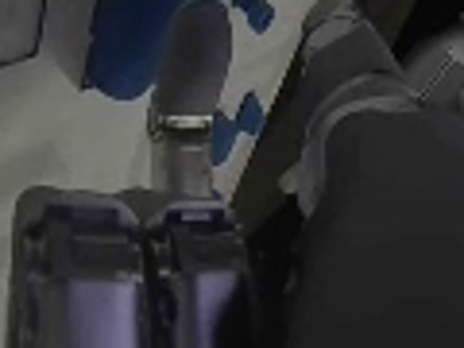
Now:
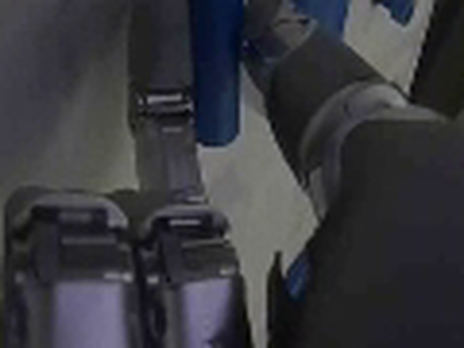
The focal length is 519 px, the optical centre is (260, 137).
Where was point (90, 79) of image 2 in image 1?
out of view
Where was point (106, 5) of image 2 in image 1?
out of view
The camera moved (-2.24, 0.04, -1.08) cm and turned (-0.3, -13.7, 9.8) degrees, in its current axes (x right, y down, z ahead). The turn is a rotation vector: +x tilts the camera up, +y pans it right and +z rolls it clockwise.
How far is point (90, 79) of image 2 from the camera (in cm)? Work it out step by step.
In image 1: out of view, so can't triangulate
Depth ≈ 14.1 cm
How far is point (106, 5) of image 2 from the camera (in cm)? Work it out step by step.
In image 1: out of view, so can't triangulate
Depth ≈ 13.5 cm
